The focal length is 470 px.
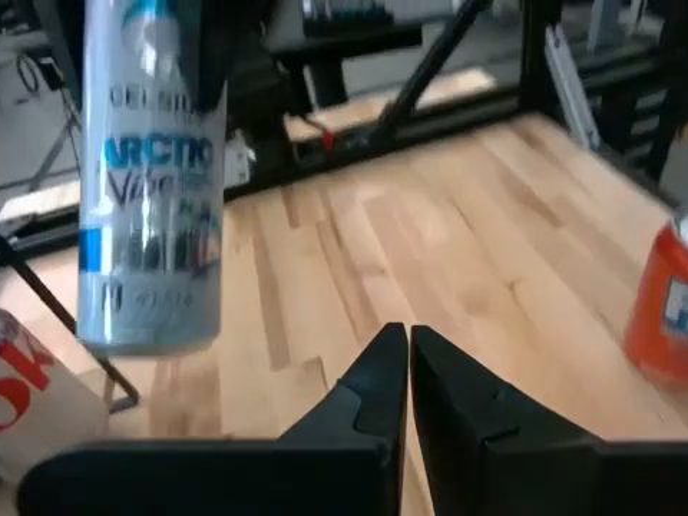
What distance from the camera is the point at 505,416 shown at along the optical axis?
0.062m

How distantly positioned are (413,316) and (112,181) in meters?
0.282

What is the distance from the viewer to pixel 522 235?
0.451 meters

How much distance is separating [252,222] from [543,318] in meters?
0.339

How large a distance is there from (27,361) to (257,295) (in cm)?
22.0

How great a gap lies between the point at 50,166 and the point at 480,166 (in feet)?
9.609

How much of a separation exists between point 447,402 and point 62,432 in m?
0.293

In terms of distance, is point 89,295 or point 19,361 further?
point 19,361

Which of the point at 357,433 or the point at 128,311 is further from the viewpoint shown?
the point at 128,311

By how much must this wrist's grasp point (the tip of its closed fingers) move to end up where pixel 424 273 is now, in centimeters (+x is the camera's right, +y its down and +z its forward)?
(6.2, -0.6, 33.2)

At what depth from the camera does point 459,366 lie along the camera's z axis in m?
0.079

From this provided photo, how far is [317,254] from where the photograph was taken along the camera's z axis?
1.610 ft

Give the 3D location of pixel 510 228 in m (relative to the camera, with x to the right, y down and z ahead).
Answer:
(0.169, -0.030, 0.463)

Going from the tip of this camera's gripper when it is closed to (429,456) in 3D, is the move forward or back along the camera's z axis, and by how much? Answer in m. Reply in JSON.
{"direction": "back", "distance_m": 0.025}

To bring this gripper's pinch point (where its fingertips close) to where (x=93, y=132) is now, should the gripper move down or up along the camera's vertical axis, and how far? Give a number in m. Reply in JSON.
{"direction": "up", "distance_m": 0.068}

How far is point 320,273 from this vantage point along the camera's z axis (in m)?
0.469

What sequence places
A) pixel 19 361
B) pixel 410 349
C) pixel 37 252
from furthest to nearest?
pixel 37 252 → pixel 19 361 → pixel 410 349

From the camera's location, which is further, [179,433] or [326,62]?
[326,62]

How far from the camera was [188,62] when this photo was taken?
186 millimetres

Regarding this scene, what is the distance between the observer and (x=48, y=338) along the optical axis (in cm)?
47.3

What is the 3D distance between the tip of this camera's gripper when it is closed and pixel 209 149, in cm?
13.2

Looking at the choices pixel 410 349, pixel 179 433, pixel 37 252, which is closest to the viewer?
pixel 410 349

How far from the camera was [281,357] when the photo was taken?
0.400 meters

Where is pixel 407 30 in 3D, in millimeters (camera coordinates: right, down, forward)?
(115, -407, 827)

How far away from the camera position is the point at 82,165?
0.186m

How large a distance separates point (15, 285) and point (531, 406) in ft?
2.074

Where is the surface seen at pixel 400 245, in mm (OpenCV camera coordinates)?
(58, -12, 475)
